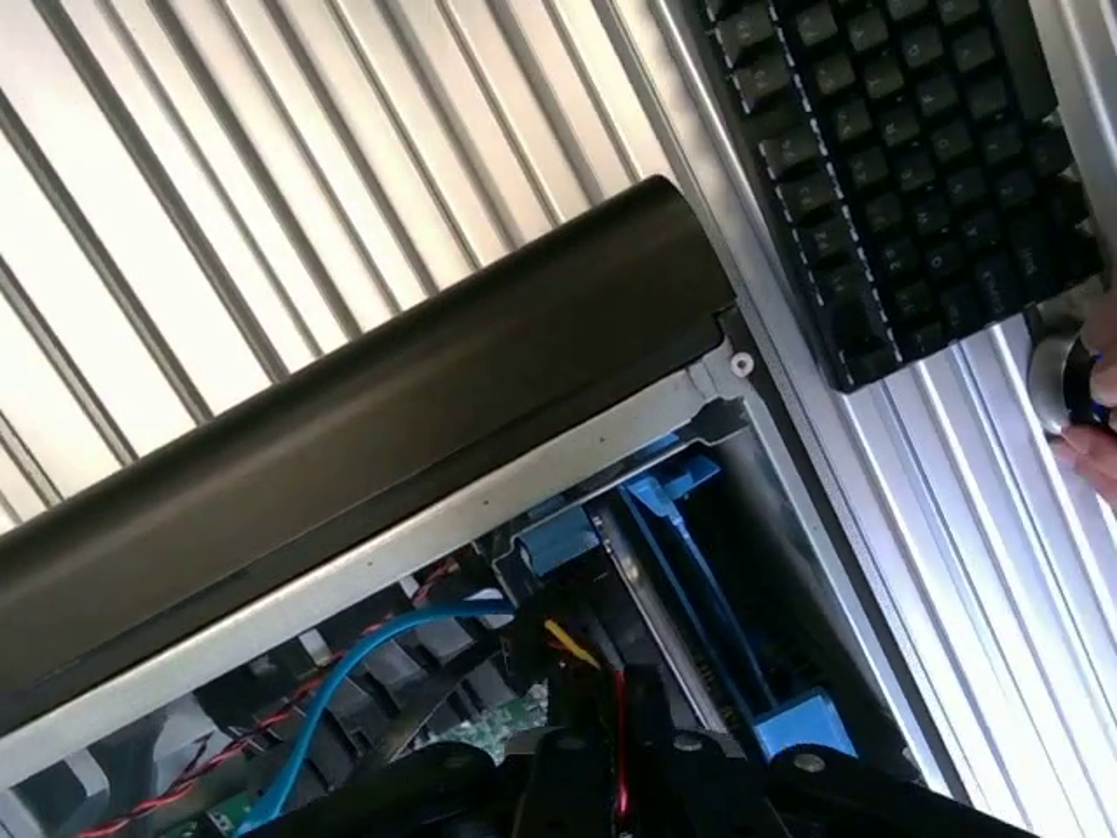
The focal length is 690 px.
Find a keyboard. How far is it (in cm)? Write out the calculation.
Position in the image: (908, 157)
Opposite edges: (762, 199), (1055, 100)
Size in pixels = sqrt((1055 - 762)^2 + (199 - 100)^2) = 309 px
Physical size: about 12.5 cm
Depth = focal length * physical size / size in pixels = 690 * 12.5 / 309 = 27.9 cm
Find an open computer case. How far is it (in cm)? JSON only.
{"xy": [351, 454], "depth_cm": 14.3}
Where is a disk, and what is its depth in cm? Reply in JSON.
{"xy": [653, 603], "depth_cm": 17.8}
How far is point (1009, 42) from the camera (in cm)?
27.4
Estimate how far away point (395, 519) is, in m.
0.147
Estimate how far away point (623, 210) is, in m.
0.143
